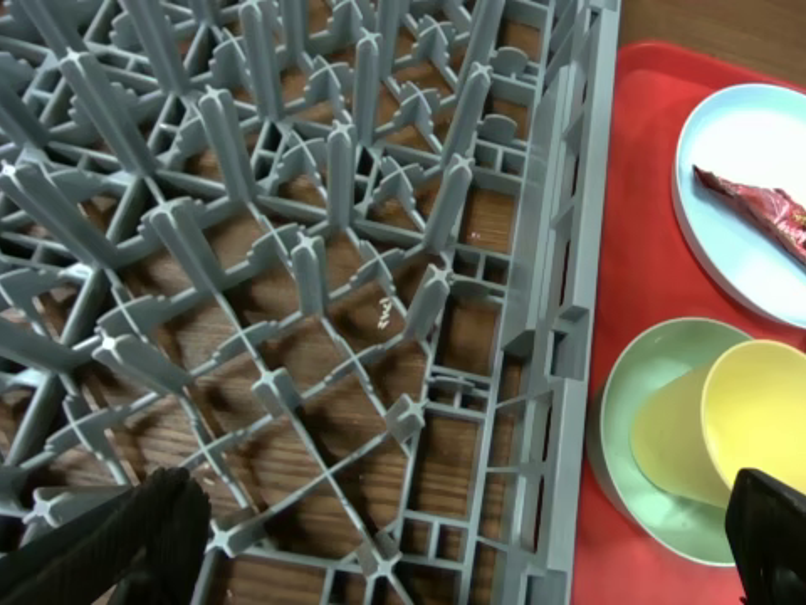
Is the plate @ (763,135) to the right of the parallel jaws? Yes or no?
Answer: yes
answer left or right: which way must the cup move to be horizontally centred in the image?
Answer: left
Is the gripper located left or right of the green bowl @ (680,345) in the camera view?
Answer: left
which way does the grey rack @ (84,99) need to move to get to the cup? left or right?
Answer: right
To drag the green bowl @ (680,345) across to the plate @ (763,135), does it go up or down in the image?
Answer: up
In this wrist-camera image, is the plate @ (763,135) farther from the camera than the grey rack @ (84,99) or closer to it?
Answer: farther
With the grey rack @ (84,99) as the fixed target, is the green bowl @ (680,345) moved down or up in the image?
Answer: up
